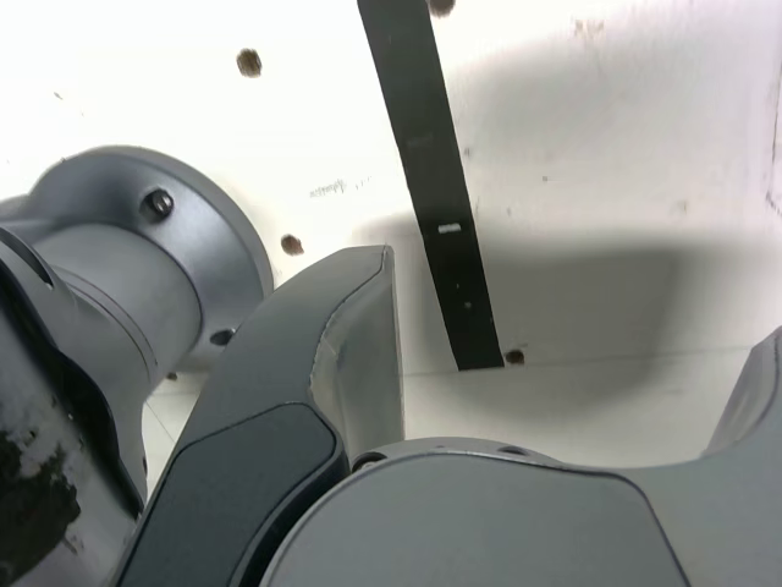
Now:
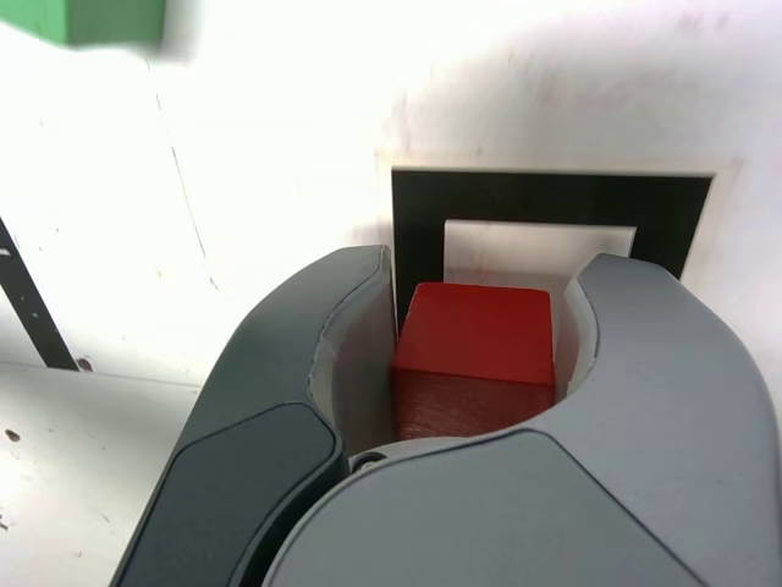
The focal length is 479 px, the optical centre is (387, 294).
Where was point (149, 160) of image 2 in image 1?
[741, 35]
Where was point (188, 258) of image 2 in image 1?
[745, 172]
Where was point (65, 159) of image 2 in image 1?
[597, 70]
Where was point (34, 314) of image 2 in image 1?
[466, 304]
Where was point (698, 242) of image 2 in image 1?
out of view
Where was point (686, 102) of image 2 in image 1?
out of view
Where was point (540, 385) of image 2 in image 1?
out of view
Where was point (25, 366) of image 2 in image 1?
[426, 375]
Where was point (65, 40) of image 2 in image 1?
out of view
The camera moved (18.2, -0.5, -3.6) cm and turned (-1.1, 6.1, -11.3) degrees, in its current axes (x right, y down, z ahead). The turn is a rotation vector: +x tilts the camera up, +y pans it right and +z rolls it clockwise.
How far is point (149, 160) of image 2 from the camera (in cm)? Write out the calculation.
Same point in image 1: (741, 35)
Lens distortion: small
Corrected for the turn = (741, 35) rotated by (1.1, -6.1, 11.3) degrees = (711, 108)
Shift in x = 711 - 149 = 562 px
Pixels from centre = 711 - 387 = 324 px
Depth = (focal length * move right - pixels from centre * move ahead) / shift = (479 * 18.2 - 324 * (-3.6)) / 562 = (8717.8 - (-1166.4)) / 562 = 9884.2 / 562 = 17.6 cm
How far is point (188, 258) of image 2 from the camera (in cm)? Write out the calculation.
Same point in image 1: (745, 172)
Lens distortion: small
Corrected for the turn = (745, 172) rotated by (1.1, -6.1, 11.3) degrees = (689, 234)
Shift in x = 689 - 188 = 501 px
Pixels from centre = 689 - 387 = 302 px
Depth = (focal length * move right - pixels from centre * move ahead) / shift = (479 * 18.2 - 302 * (-3.6)) / 501 = (8717.8 - (-1087.2)) / 501 = 9805 / 501 = 19.6 cm
